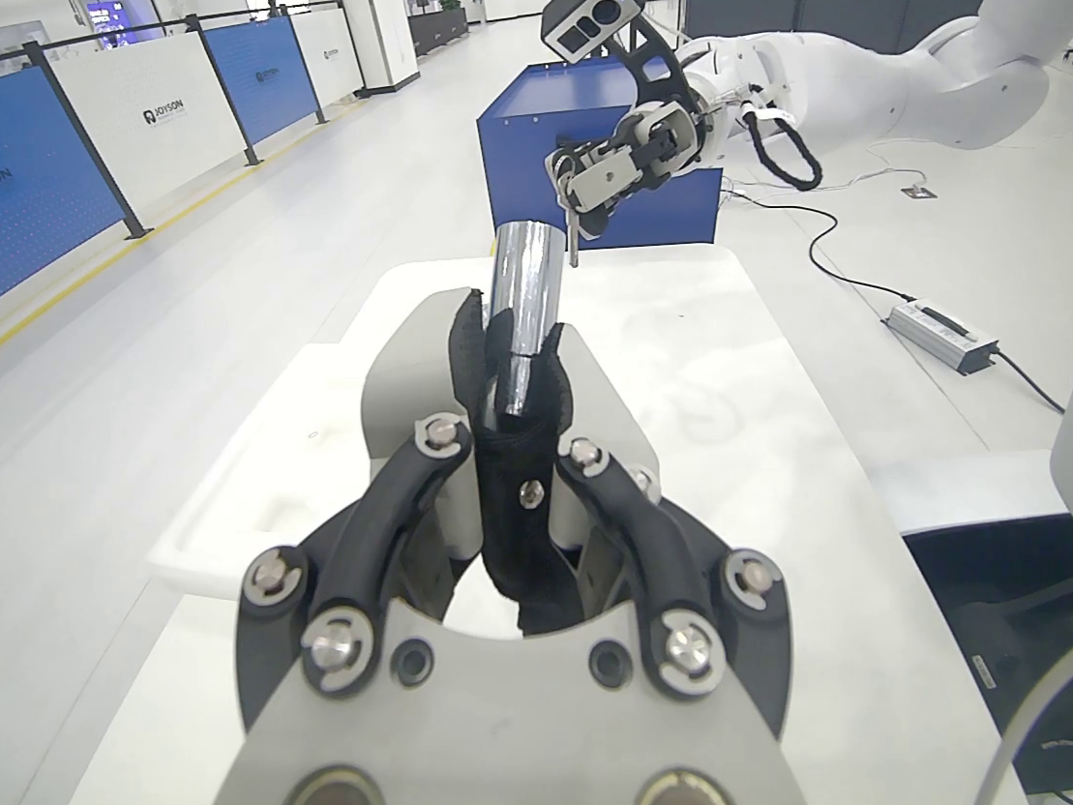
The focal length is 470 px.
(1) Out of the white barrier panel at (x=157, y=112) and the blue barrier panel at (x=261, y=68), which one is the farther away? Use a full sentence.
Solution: Depth comparison of the white barrier panel at (x=157, y=112) and the blue barrier panel at (x=261, y=68): the farther is the blue barrier panel.
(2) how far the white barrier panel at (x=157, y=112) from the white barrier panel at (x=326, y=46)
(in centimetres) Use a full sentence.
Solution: Taking depth into account, the white barrier panel at (x=157, y=112) and the white barrier panel at (x=326, y=46) are 257.1 cm apart.
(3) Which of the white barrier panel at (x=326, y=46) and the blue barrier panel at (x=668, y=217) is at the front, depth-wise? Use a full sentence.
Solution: Between the white barrier panel at (x=326, y=46) and the blue barrier panel at (x=668, y=217), the lens is nearest to the blue barrier panel.
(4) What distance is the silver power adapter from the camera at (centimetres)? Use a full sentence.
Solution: From the viewpoint of this photo, the silver power adapter is 123.2 cm away.
